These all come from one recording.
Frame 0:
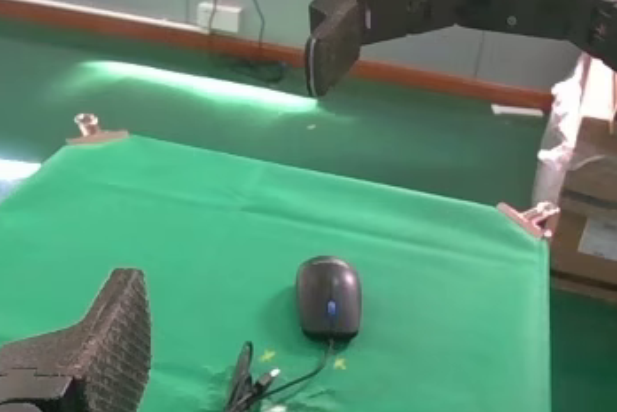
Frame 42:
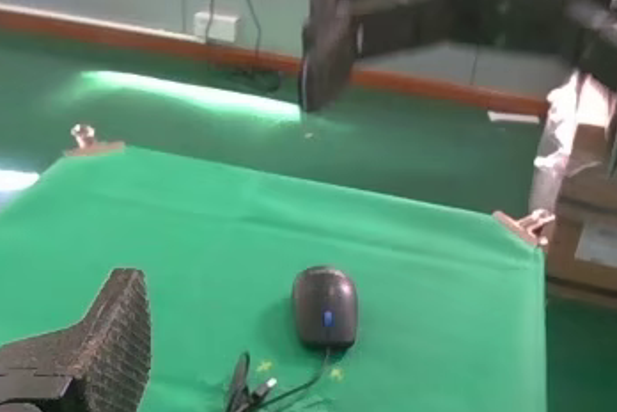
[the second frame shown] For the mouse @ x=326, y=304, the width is 4.6 centimetres.
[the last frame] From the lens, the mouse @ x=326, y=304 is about 54.7 centimetres away.
